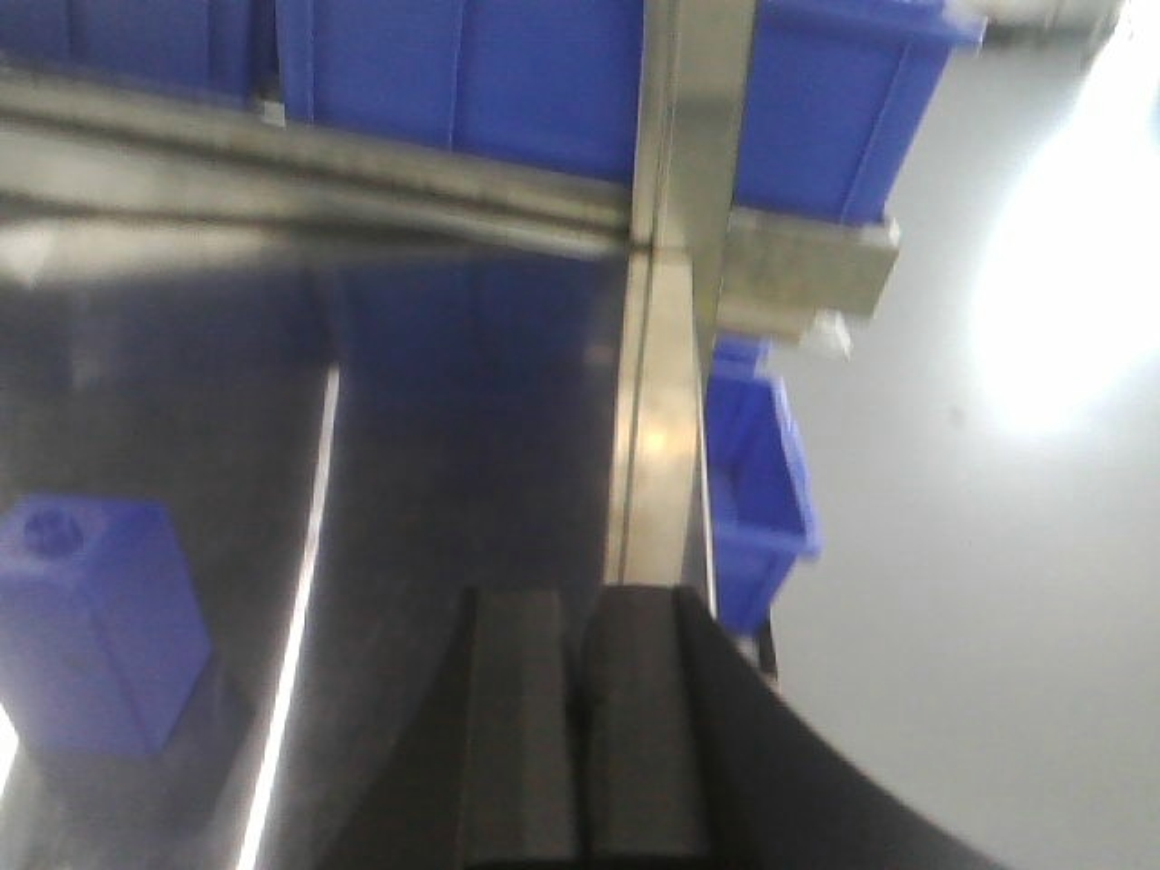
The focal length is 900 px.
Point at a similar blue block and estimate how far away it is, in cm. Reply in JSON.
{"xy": [102, 633], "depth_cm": 25.0}
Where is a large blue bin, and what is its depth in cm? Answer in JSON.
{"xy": [758, 479], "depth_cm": 114.4}
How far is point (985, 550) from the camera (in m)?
1.400
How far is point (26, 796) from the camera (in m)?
0.268
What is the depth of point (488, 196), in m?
0.636
